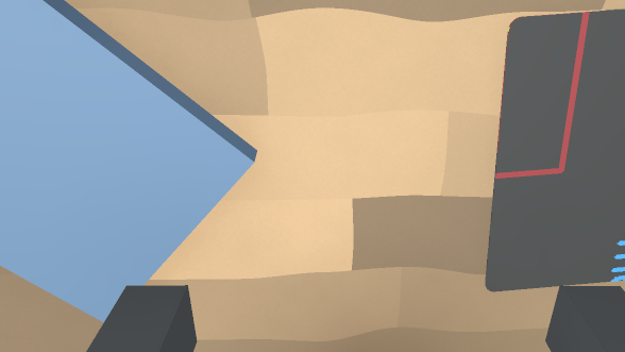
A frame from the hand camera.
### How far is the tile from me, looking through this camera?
I'd say 12.4 cm.

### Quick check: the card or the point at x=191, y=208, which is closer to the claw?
Closest is the point at x=191, y=208.

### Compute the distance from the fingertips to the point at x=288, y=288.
approx 4.5 cm

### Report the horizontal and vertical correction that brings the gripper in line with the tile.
You'd go 7.0 cm to the left and 3.3 cm up.

